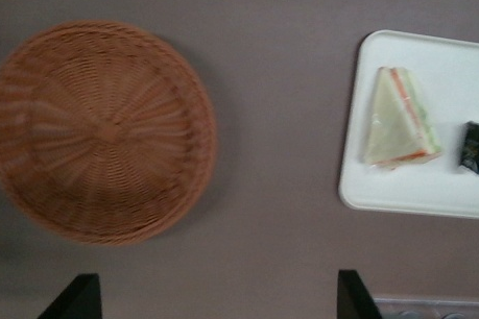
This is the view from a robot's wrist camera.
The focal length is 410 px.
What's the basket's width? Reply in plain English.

Measured across, the basket comes to 291mm.

